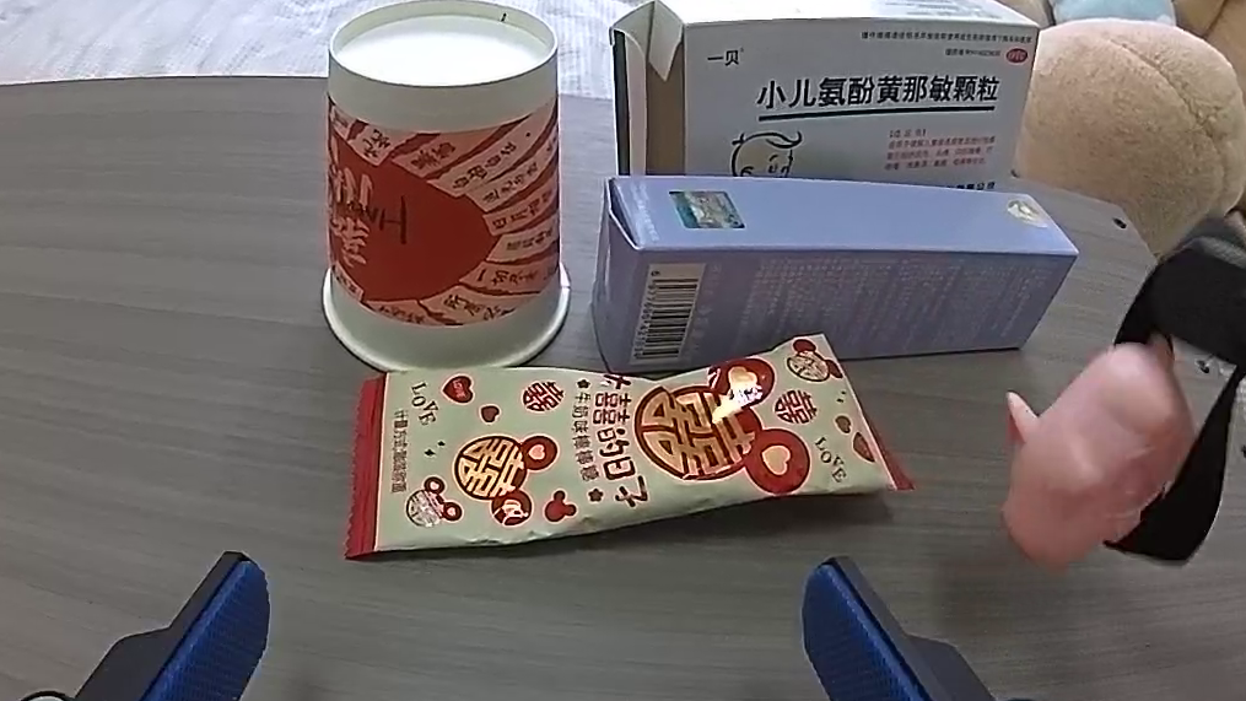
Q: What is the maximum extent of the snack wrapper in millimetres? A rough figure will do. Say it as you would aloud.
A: one hundred twenty-three millimetres
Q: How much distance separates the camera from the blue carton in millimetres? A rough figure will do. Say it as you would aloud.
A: one hundred seventy-eight millimetres
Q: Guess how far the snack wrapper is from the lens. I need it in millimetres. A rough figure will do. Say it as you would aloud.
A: one hundred sixty-nine millimetres
